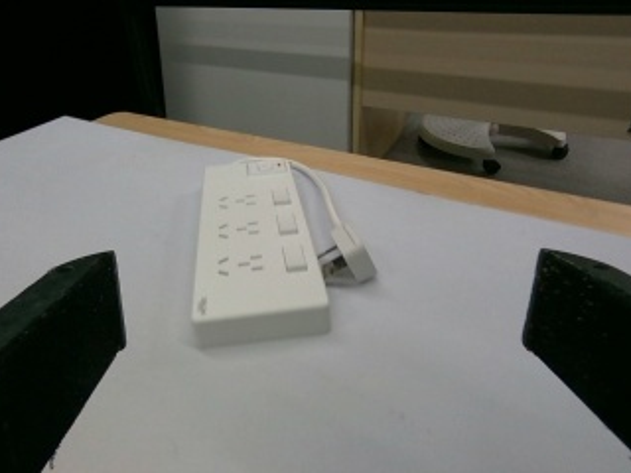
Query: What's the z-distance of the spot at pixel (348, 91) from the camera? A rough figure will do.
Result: approximately 154cm
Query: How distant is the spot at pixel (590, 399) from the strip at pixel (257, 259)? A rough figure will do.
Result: approximately 24cm
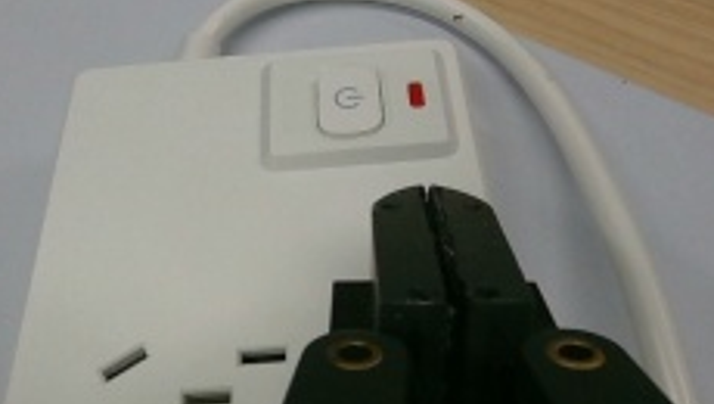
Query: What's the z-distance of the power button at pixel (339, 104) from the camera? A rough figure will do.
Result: approximately 14cm
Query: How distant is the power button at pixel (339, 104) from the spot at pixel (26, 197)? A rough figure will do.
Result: approximately 8cm
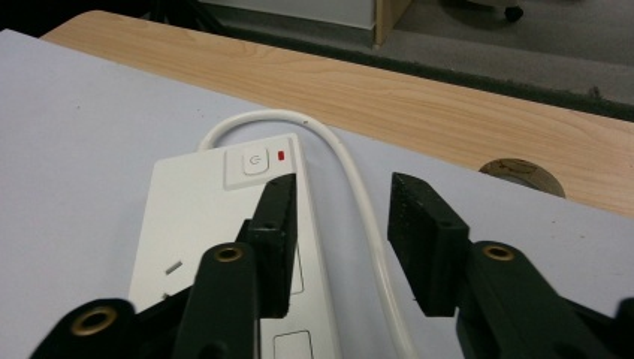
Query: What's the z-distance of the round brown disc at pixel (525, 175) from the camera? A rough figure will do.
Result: approximately 20cm
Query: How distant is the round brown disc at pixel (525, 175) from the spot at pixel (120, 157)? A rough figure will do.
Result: approximately 27cm
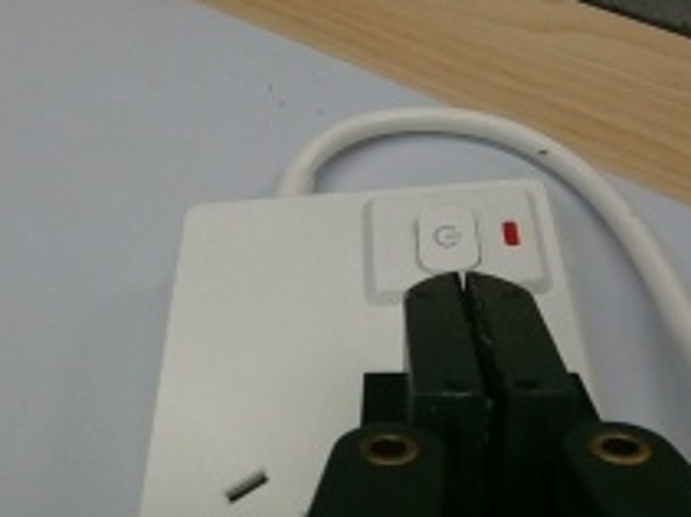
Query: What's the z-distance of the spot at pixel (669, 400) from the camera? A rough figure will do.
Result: approximately 15cm
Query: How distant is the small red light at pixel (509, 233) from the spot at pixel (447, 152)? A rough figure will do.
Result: approximately 6cm
